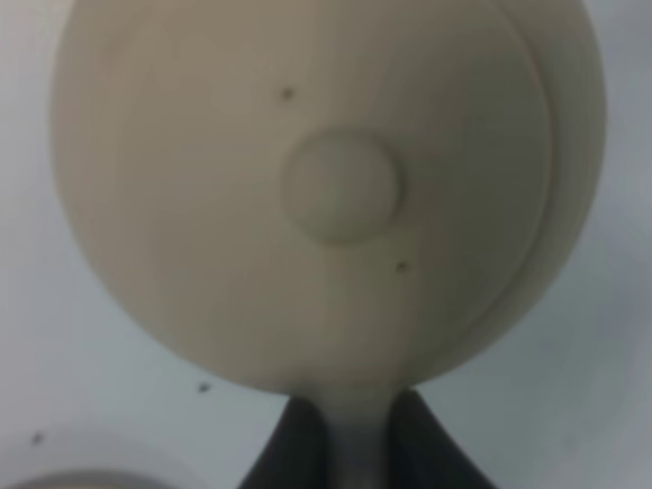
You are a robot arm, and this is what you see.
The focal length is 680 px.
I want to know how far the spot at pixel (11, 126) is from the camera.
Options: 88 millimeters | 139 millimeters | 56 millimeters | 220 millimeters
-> 220 millimeters
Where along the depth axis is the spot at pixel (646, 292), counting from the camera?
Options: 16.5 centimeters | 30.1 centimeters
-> 30.1 centimeters
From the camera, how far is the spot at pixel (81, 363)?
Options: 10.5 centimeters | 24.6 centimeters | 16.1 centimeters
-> 24.6 centimeters
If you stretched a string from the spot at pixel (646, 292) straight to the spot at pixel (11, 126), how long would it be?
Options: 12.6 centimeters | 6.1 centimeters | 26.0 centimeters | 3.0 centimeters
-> 26.0 centimeters
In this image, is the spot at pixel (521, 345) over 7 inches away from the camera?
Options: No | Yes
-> Yes
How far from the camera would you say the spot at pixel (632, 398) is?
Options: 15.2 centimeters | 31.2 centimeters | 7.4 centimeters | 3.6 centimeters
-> 31.2 centimeters
